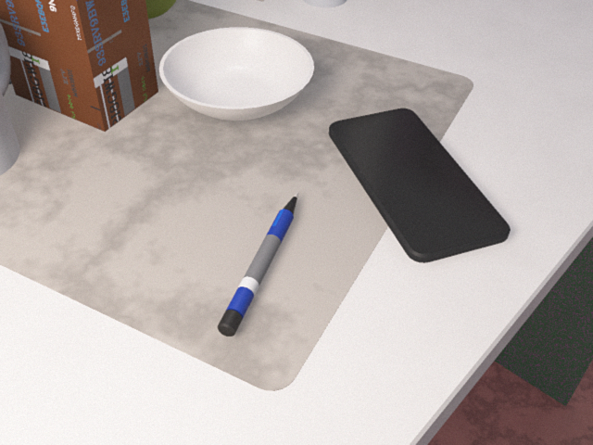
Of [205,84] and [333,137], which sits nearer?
[333,137]

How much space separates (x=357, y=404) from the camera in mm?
354

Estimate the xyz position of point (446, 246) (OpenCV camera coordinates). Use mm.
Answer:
(95, 15, 426)

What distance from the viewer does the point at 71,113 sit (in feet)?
1.72

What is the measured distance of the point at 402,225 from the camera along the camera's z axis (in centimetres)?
43.9

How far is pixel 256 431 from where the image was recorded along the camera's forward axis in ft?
1.12

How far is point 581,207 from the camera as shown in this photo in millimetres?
468

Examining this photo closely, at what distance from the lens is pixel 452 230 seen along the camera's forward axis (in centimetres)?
43.7

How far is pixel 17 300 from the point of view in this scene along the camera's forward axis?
1.308 feet

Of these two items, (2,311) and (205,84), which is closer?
(2,311)

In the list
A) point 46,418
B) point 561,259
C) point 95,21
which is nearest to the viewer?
point 46,418

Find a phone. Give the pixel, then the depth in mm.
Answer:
[417,185], 468 mm

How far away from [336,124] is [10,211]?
0.793ft

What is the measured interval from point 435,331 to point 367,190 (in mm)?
120

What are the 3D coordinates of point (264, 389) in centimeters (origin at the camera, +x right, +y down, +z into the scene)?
(-1.7, 8.9, 35.9)

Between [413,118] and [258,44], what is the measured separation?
0.15 m

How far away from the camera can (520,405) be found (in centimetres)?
142.8

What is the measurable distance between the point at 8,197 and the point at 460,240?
305 mm
